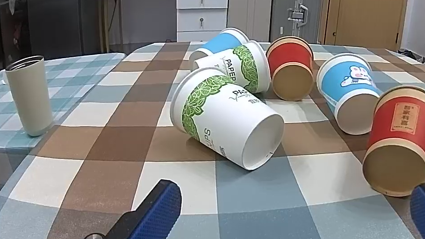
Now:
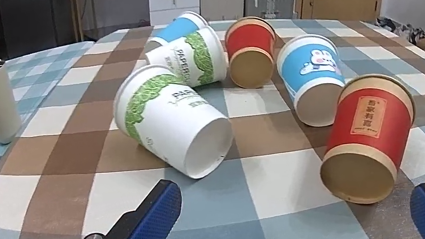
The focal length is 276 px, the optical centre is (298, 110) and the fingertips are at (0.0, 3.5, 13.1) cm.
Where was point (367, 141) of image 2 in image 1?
[405, 136]
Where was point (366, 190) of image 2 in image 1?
[401, 184]
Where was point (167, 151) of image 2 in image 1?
[224, 143]
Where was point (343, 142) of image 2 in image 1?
[384, 137]
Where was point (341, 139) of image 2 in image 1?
[382, 135]
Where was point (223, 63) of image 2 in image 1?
[267, 76]
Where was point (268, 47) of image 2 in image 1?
[308, 63]
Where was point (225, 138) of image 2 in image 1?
[276, 136]
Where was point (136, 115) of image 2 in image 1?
[196, 108]
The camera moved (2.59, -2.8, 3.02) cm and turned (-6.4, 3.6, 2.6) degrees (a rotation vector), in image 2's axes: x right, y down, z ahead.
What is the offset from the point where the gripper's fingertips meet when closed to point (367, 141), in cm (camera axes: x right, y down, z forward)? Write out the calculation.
Same point in image 1: (405, 136)
Lens distortion: small
With the camera's turn undone = (405, 136) rotated by (6.4, -3.6, -2.6) degrees = (386, 100)
Disparity in y = 100 − 141 = -41 px
Pixels from centre = 100 − 110 = -10 px
Depth = (focal length × move down − pixels from centre × move ahead) ÷ disparity = (276 × (-2.8) − (-10) × 3.02) ÷ (-41) = (-772.8 − (-30.2)) ÷ (-41) = -742.6 ÷ (-41) = 18.1 cm
Right of the camera ≈ 4.7 cm
Down from the camera ≈ 2.0 cm
Offset = (right, down, depth) − fingertips = (4.7, 2.0, 18.1) − (0.0, 3.5, 13.1) = (4.7, -1.5, 5.0) cm
Between the fingers? no
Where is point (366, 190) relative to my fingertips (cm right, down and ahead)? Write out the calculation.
Same point in image 1: (401, 184)
Lens distortion: noticeable, but triangulation still works here
With the camera's turn undone = (401, 184) rotated by (6.4, -3.6, -2.6) degrees = (382, 146)
Disparity in y = 146 − 190 = -44 px
Pixels from centre = 146 − 110 = 36 px
Depth = (focal length × move down − pixels from centre × move ahead) ÷ disparity = (276 × (-2.8) − 36 × 3.02) ÷ (-44) = (-772.8 − 108.72) ÷ (-44) = -881.52 ÷ (-44) = 20.0 cm
Right of the camera ≈ 5.2 cm
Down from the camera ≈ 6.1 cm
Offset = (right, down, depth) − fingertips = (5.2, 6.1, 20.0) − (0.0, 3.5, 13.1) = (5.2, 2.6, 6.9) cm
Between the fingers? no
